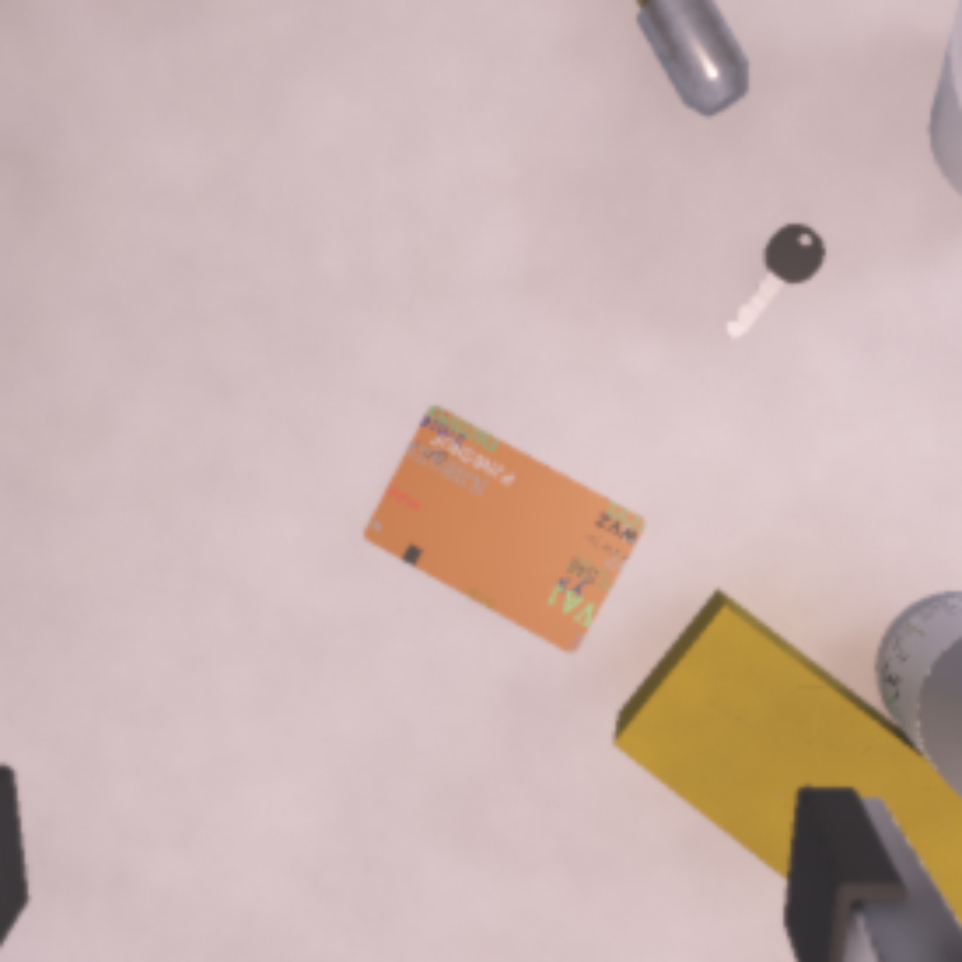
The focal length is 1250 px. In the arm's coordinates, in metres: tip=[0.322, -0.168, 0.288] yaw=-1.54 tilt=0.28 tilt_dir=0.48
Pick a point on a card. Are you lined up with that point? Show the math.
Card: at (505, 529)
Going straight down, the gripper lands at: (576, 566)
Error right in the image ≈ -0.025 m
Error up in the image ≈ 0.013 m
Image right, in the arm's axes = (cos(yaw), sin(yaw)) = (cos(-1.54), sin(-1.54)) = (0.031, -1.000)
Image up, in the arm's axes = (-sin(yaw), cos(yaw)) = (1.000, 0.031)
Move = error right * image right + error up * image up = -0.025 * (0.031, -1.000) + 0.013 * (1.000, 0.031) = (0.012, 0.025) m
Target = tip + move = (0.322, -0.168) + (0.012, 0.025) = (0.334, -0.143) m
Distance to move = sqrt(0.012^2 + 0.025^2) = 0.028 m
Lined up (within 0.02 m)? 0.028 >= 0.02, so no
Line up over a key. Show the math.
Key: at (781, 267)
Going straight down, the gripper lands at: (576, 566)
Error right in the image ≈ 0.066 m
Error up in the image ≈ 0.103 m
Image right, in the arm's axes = (cos(yaw), sin(yaw)) = (cos(-1.54), sin(-1.54)) = (0.031, -1.000)
Image up, in the arm's axes = (-sin(yaw), cos(yaw)) = (1.000, 0.031)
Move = error right * image right + error up * image up = 0.066 * (0.031, -1.000) + 0.103 * (1.000, 0.031) = (0.105, -0.063) m
Target = tip + move = (0.322, -0.168) + (0.105, -0.063) = (0.427, -0.231) m
Distance to move = sqrt(0.105^2 + (-0.063)^2) = 0.122 m
Lined up before the move (within 0.02 m)? 0.122 >= 0.02, so no
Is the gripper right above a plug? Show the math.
Plug: at (687, 33)
Going straight down, the gripper lands at: (576, 566)
Error right in the image ≈ 0.033 m
Error up in the image ≈ 0.173 m
Image right, in the arm's axes = (cos(yaw), sin(yaw)) = (cos(-1.54), sin(-1.54)) = (0.031, -1.000)
Image up, in the arm's axes = (-sin(yaw), cos(yaw)) = (1.000, 0.031)
Move = error right * image right + error up * image up = 0.033 * (0.031, -1.000) + 0.173 * (1.000, 0.031) = (0.174, -0.028) m
Target = tip + move = (0.322, -0.168) + (0.174, -0.028) = (0.496, -0.196) m
Distance to move = sqrt(0.174^2 + (-0.028)^2) = 0.176 m
Lined up (within 0.02 m)? 0.176 >= 0.02, so no
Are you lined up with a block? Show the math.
Block: at (802, 729)
Going straight down, the gripper lands at: (576, 566)
Error right in the image ≈ 0.074 m
Error up in the image ≈ -0.042 m
Image right, in the arm's axes = (cos(yaw), sin(yaw)) = (cos(-1.54), sin(-1.54)) = (0.031, -1.000)
Image up, in the arm's axes = (-sin(yaw), cos(yaw)) = (1.000, 0.031)
Move = error right * image right + error up * image up = 0.074 * (0.031, -1.000) + (-0.042) * (1.000, 0.031) = (-0.040, -0.075) m
Target = tip + move = (0.322, -0.168) + (-0.040, -0.075) = (0.282, -0.243) m
Distance to move = sqrt((-0.040)^2 + (-0.075)^2) = 0.085 m
Lined up (within 0.02 m)? 0.085 >= 0.02, so no
